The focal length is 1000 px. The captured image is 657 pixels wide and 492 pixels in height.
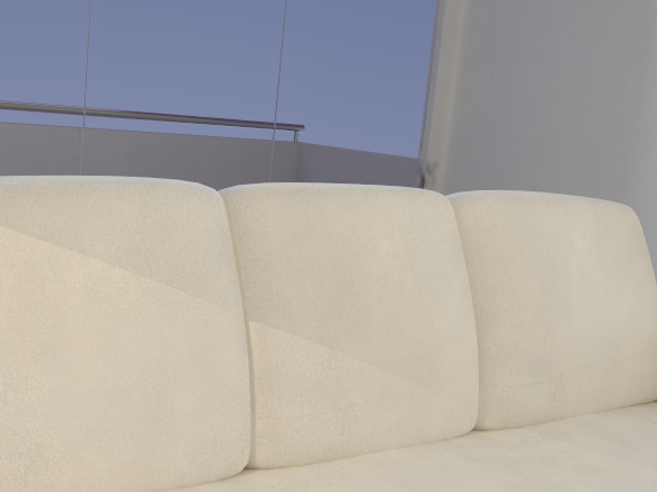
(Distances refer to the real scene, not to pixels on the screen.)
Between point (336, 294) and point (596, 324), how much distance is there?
2.47ft

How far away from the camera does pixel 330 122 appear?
5.04m

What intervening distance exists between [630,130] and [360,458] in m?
3.27

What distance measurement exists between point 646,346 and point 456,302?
25.2 inches

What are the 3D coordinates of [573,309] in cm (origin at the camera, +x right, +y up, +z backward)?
(54, -14, -223)

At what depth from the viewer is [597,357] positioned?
226cm

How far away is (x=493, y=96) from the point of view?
5.28 meters

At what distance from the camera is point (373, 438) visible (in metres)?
1.83

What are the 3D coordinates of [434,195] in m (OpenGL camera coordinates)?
(0.22, 0.10, -2.07)

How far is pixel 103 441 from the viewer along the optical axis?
1.48 metres

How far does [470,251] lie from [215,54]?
2.71 meters

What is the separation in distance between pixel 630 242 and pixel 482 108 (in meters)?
2.98

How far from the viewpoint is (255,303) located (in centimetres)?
173

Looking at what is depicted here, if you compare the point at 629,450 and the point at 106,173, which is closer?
the point at 629,450

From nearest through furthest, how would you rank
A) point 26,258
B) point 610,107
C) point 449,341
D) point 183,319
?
point 26,258, point 183,319, point 449,341, point 610,107

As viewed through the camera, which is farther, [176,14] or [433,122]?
[433,122]

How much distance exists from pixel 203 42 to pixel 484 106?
1.61m

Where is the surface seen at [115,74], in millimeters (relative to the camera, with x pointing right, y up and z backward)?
(-905, 726, -4251)

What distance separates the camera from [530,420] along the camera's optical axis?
2137mm

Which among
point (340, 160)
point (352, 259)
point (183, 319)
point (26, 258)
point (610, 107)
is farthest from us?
point (340, 160)

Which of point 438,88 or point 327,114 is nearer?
point 327,114

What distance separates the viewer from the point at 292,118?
488cm

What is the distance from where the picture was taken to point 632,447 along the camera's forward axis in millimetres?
2029
